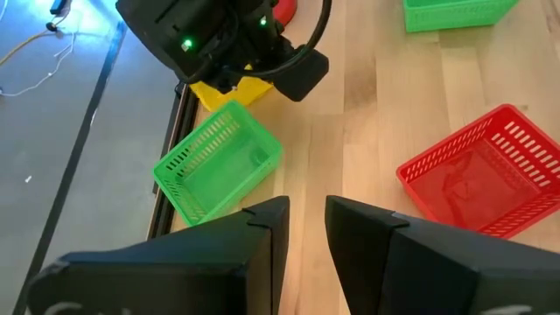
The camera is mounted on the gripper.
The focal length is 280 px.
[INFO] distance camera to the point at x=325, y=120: 44 cm.
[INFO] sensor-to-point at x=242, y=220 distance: 7 cm.
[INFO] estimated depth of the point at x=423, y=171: 36 cm.
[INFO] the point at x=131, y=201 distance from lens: 157 cm.
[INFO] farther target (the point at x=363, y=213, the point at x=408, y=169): The point at x=408, y=169.
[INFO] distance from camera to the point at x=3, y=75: 228 cm.
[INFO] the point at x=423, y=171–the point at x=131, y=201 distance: 159 cm.
